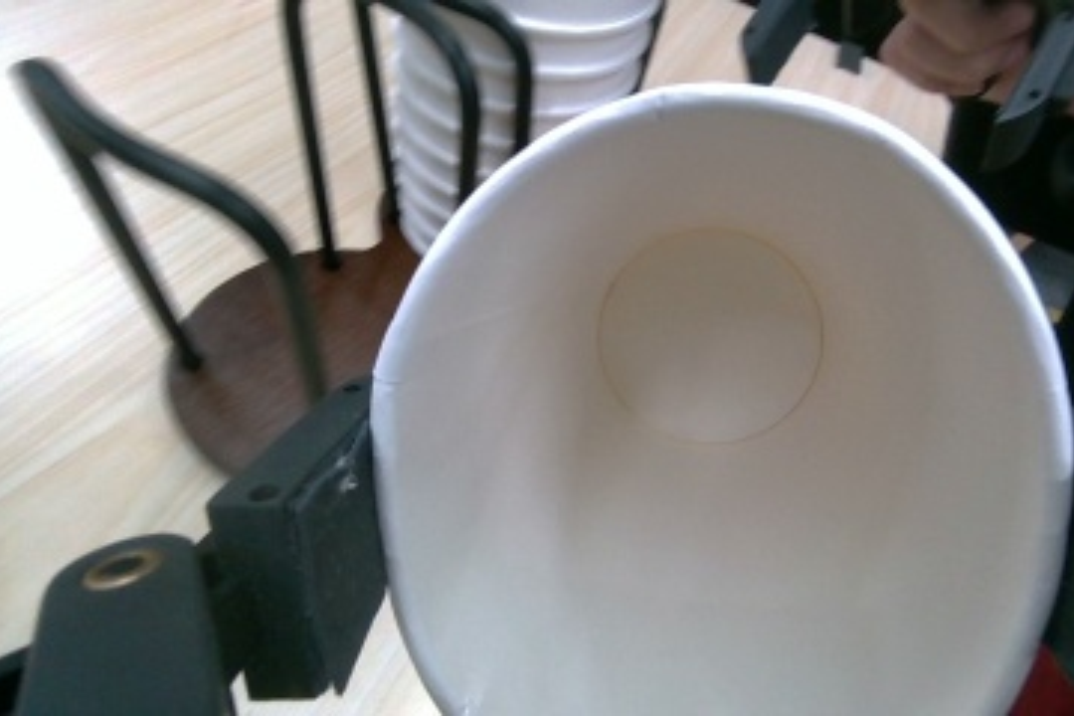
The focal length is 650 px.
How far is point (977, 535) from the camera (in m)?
0.078
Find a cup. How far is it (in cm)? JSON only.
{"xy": [720, 434], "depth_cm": 15.0}
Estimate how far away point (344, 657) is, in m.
0.071
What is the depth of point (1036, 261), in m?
1.634
